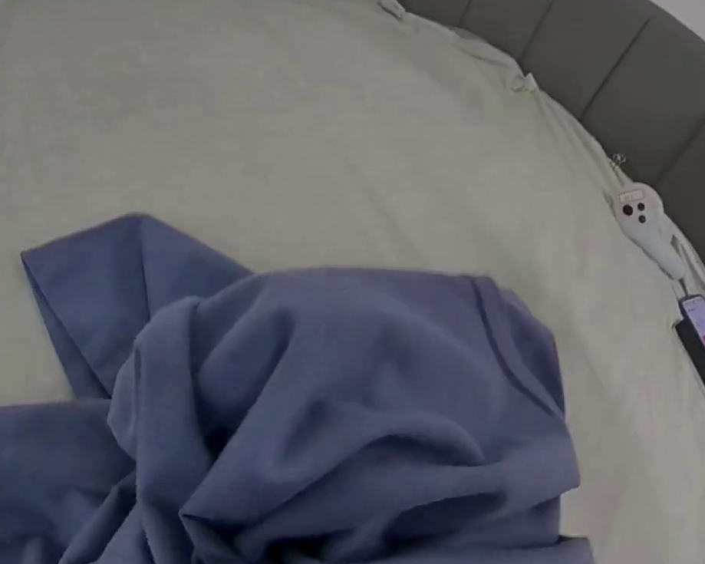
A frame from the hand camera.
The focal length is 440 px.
Prompt: Seen from the camera, which is farther off, point (341, 442) or point (551, 64)?
Response: point (551, 64)

Prompt: Seen from the camera, which is farther off, point (72, 97) or point (545, 401)?
Response: point (72, 97)

Prompt: Seen from the camera, which is farther off, point (163, 249) or point (186, 73)?
Response: point (186, 73)

